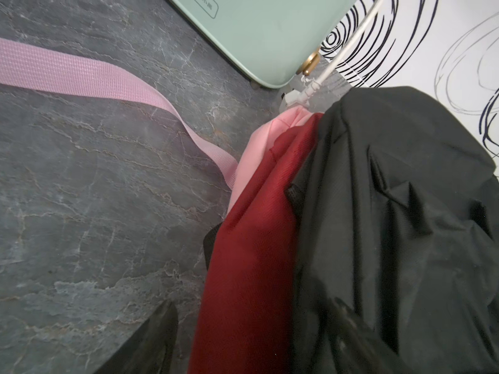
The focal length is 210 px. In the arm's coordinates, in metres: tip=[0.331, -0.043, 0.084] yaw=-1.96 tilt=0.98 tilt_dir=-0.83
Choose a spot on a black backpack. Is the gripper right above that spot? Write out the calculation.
Black backpack: pixel (407, 227)
Spot straight below the gripper: (194, 295)
Gap right in the picture ~ 0.102 m
Gap up in the picture ~ 0.041 m
Picture right, in the arm's axes = (cos(yaw), sin(yaw)) = (cos(-1.96), sin(-1.96)) = (-0.379, -0.925)
Picture up, in the arm's axes = (-sin(yaw), cos(yaw)) = (0.925, -0.379)
Move = gap right * picture right + gap up * picture up = 0.102 * (-0.379, -0.925) + 0.041 * (0.925, -0.379) = (-0.001, -0.110) m
Target = tip + move = (0.331, -0.043) + (-0.001, -0.110) = (0.330, -0.153) m
Distance to move = sqrt((-0.001)**2 + (-0.110)**2) = 0.110 m
Lined up (within 0.02 m)? 0.110 >= 0.02, so no
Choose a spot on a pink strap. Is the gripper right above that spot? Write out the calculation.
Pink strap: pixel (82, 77)
Spot straight below the gripper: (194, 295)
Gap right in the picture ~ -0.103 m
Gap up in the picture ~ 0.148 m
Picture right, in the arm's axes = (cos(yaw), sin(yaw)) = (cos(-1.96), sin(-1.96)) = (-0.379, -0.925)
Picture up, in the arm's axes = (-sin(yaw), cos(yaw)) = (0.925, -0.379)
Move = gap right * picture right + gap up * picture up = -0.103 * (-0.379, -0.925) + 0.148 * (0.925, -0.379) = (0.176, 0.039) m
Target = tip + move = (0.331, -0.043) + (0.176, 0.039) = (0.507, -0.004) m
Distance to move = sqrt(0.176**2 + 0.039**2) = 0.180 m
Lined up (within 0.02 m)? 0.180 >= 0.02, so no
